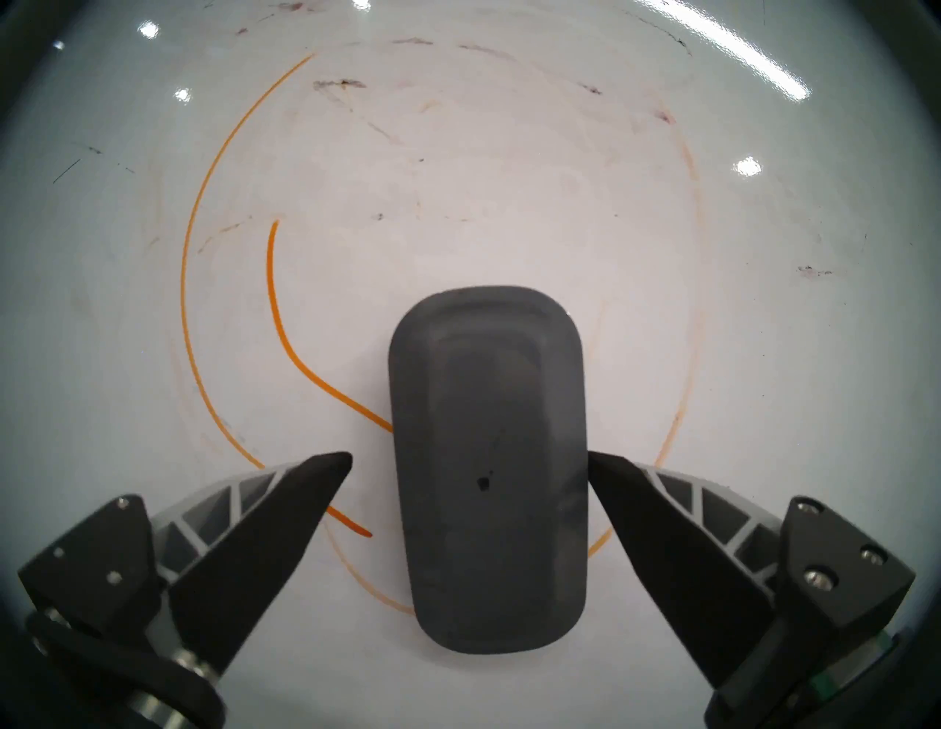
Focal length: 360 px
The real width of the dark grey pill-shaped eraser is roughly 5.9 cm.
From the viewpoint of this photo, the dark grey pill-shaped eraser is 10.5 cm away.
